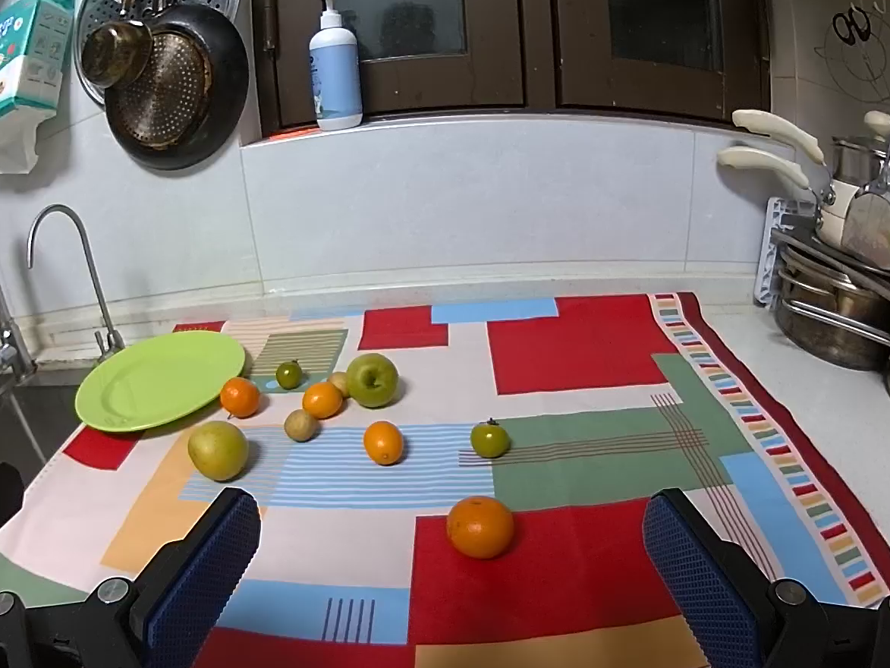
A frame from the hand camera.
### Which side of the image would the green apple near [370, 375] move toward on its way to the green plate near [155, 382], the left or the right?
left

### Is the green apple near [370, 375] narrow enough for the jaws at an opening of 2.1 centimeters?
no

